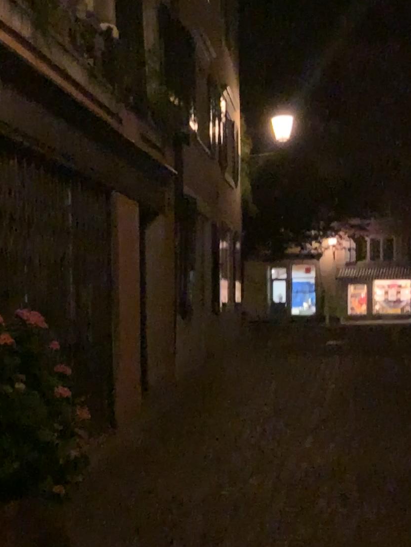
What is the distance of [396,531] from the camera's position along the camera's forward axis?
429 centimetres

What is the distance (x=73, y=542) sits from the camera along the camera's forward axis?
165 inches

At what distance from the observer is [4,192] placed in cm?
478

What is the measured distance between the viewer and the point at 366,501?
15.9 ft
